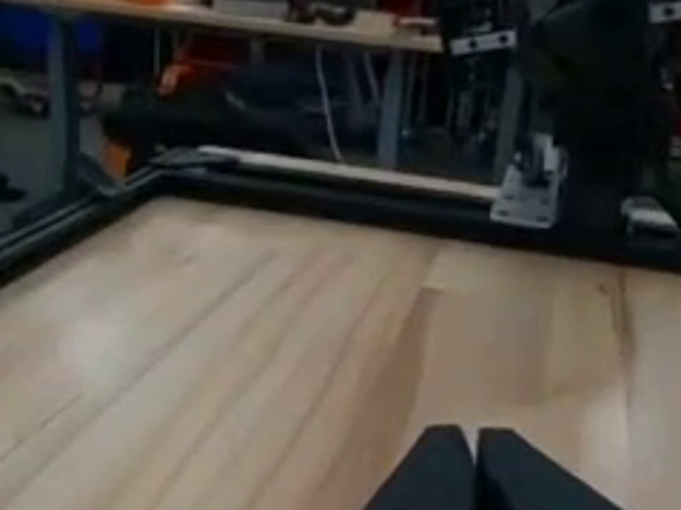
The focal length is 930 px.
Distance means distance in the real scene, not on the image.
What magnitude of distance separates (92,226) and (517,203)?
344 millimetres

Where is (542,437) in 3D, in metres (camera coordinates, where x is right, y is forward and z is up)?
(0.103, 0.460, -0.093)

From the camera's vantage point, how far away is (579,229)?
0.734m

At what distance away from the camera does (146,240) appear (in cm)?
69.3

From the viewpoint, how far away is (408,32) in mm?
2564

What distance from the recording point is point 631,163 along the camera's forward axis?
0.707m

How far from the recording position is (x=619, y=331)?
1.960 ft

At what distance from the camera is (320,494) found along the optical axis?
401mm

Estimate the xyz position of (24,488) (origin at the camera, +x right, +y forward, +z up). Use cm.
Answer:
(-13.2, 39.1, -9.9)

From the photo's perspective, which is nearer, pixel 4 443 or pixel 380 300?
pixel 4 443

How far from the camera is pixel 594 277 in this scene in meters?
0.691

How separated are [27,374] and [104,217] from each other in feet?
0.809

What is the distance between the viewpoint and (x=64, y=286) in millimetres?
604

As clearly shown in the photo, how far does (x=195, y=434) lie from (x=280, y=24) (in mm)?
2135

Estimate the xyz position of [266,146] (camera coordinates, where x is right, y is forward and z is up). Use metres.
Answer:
(-0.203, 2.652, 0.301)

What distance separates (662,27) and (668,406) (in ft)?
0.762

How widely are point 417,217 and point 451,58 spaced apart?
0.198 m

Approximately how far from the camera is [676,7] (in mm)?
559

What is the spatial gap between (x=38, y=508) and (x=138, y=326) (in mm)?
186
